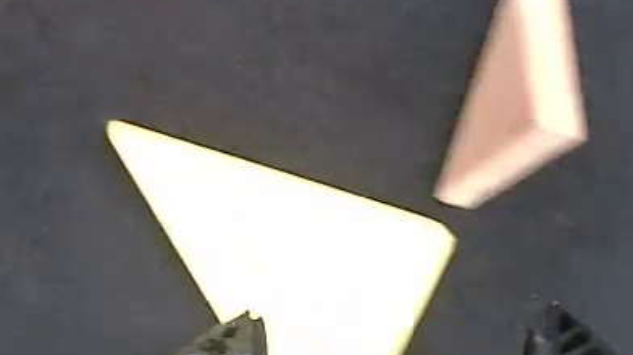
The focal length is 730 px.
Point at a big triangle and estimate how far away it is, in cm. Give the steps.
Pixel: (338, 268)
Endpoints: (213, 312), (388, 206)
Apparent size = √((388 − 213)² + (312 − 206)²) = 205 px
Actual size ≈ 4.2 cm
Distance from the camera = focal length × actual size ÷ apparent size = 730 × 4.2 ÷ 205 = 15.0 cm
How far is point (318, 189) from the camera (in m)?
0.14
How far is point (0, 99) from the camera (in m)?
0.12
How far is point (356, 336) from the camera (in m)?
0.16
